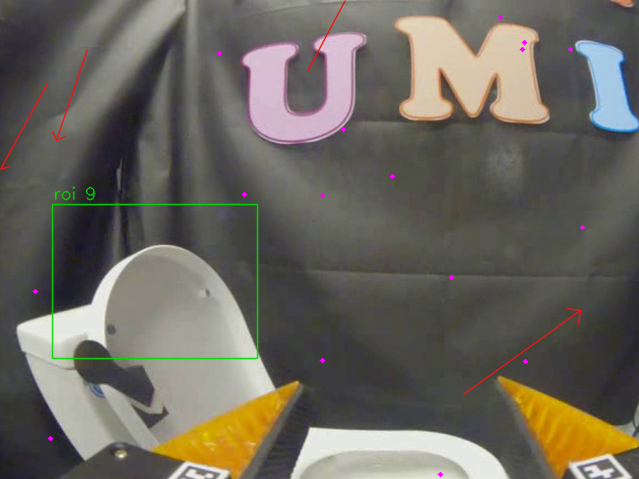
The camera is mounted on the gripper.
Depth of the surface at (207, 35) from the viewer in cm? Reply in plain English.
87.7 centimeters, roughly.
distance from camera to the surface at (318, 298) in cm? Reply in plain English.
The depth is 82.7 centimeters.
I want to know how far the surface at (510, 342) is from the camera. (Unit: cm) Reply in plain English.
Its depth is about 70.7 centimeters.
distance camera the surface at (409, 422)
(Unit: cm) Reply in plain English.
78.5 centimeters.
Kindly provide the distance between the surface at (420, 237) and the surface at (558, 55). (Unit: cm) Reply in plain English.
It's about 65.3 centimeters.
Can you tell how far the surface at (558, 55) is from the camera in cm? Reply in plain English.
It's roughly 64.4 centimeters from the lens.
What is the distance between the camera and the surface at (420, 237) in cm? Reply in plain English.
Approximately 76.3 centimeters.
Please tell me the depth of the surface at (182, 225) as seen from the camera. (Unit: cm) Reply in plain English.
I'd estimate 89.0 centimeters.
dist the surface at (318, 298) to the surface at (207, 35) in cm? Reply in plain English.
It comes to 91.8 centimeters.
